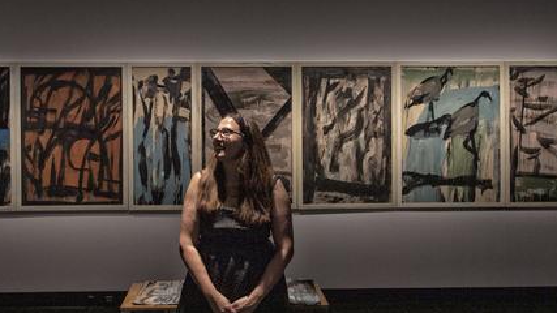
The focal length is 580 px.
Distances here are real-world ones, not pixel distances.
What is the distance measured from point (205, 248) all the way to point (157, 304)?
30.9 inches

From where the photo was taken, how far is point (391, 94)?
17.8 ft

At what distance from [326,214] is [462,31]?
2.11 metres

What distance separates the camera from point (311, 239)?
17.9 feet

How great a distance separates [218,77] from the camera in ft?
17.2

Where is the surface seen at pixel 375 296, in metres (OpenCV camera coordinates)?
(0.89, 1.31, 5.55)

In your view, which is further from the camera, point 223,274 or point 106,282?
point 106,282

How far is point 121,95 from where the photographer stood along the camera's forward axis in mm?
5166

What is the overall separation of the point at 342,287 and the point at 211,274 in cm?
281

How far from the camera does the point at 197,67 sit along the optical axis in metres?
5.22

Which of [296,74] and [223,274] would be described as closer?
[223,274]

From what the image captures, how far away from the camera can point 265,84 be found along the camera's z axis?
209 inches

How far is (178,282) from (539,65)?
3.86 metres

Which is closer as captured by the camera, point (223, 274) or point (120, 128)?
point (223, 274)

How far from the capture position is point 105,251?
17.3ft

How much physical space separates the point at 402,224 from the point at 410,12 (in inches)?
77.8

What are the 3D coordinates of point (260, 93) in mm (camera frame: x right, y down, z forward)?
(-170, -577, 5302)

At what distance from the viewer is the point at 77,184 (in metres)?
5.16

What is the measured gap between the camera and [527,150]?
5.59 metres

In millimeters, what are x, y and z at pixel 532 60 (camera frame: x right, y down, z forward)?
(2326, -884, 5561)

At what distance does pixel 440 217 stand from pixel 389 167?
68 centimetres
